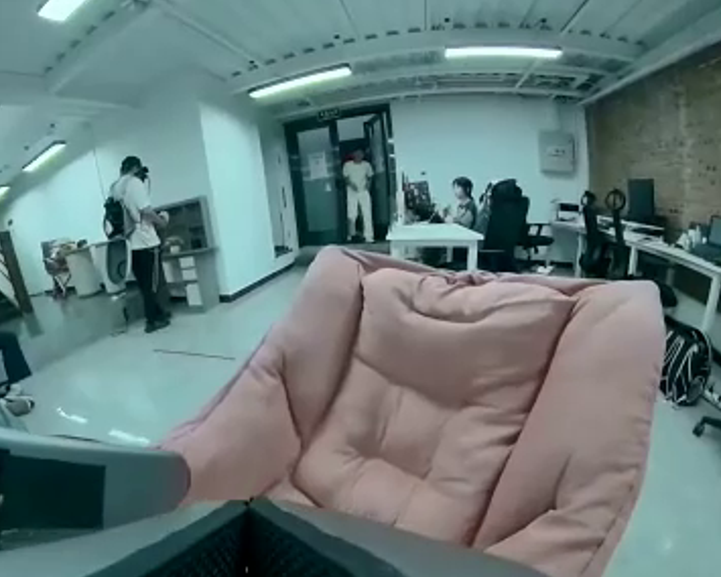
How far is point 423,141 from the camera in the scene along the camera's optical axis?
15.061ft

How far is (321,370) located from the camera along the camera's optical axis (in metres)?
0.594

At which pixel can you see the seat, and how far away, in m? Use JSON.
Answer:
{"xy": [460, 405], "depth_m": 0.508}

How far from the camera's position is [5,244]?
2.441 meters

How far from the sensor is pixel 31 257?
9.808 ft

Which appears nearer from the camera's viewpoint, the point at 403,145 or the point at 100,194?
the point at 100,194

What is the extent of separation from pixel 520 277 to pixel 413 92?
474.0 centimetres

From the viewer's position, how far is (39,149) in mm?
2809

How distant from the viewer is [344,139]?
488.3cm

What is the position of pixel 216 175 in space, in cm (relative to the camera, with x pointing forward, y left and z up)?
(319.5, 153.8, 134.0)

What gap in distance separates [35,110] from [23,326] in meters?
2.898

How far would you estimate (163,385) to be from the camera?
1668 mm

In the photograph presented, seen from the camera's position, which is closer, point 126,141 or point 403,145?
point 126,141

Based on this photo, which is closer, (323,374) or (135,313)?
(323,374)

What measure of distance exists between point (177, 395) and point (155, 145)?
10.126 feet

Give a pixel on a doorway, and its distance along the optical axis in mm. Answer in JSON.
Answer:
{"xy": [319, 179], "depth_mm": 5056}

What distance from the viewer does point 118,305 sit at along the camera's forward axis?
10.162ft

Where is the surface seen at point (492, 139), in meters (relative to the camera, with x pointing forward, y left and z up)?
(4.480, -1.959, 2.134)

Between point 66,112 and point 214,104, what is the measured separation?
1889 mm
